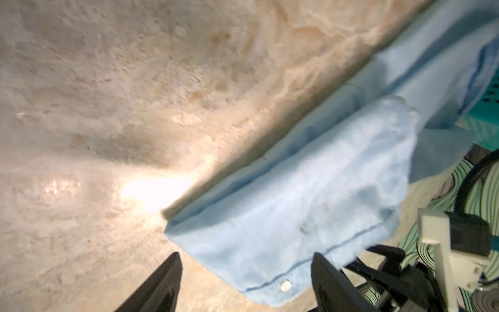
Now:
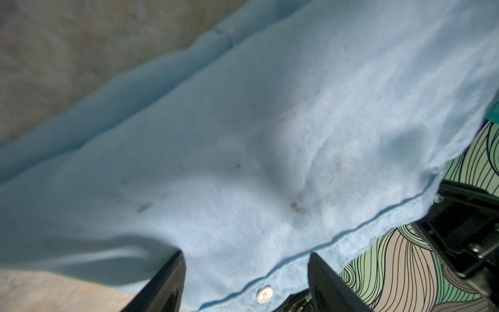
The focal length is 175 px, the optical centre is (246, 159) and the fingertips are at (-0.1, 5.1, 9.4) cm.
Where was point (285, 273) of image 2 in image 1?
[298, 272]
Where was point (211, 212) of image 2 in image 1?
[257, 232]
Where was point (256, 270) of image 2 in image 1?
[280, 269]
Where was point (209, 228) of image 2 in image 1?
[255, 242]
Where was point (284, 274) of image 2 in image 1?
[297, 273]
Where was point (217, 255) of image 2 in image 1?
[258, 257]
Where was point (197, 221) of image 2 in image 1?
[249, 237]
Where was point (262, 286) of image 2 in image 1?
[283, 280]
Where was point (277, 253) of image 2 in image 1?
[293, 258]
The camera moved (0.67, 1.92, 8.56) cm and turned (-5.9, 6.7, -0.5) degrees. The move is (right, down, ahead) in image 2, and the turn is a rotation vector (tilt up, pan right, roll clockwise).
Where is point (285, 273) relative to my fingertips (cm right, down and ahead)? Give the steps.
Match in image 1: (298, 272)
Lens distortion: small, but non-square pixels can throw off triangulation
Estimated depth ~ 14.4 cm
Right of the camera ~ 3.3 cm
Down from the camera ~ 8.7 cm
Offset = (right, down, depth) - fingertips = (3.3, 8.7, 14.4) - (-0.1, 5.1, 9.4) = (3.4, 3.6, 5.0) cm
Would the fingertips close on that exact spot? no
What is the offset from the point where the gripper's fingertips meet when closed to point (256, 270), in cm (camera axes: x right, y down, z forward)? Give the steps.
Match in image 1: (280, 269)
Lens distortion: small, but non-square pixels can throw off triangulation
Estimated depth ~ 13.0 cm
Right of the camera ~ 0.8 cm
Down from the camera ~ 7.7 cm
Offset = (right, down, depth) - fingertips = (0.8, 7.7, 13.0) - (-0.1, 5.1, 9.4) = (0.9, 2.6, 3.6) cm
Would the fingertips close on that exact spot? no
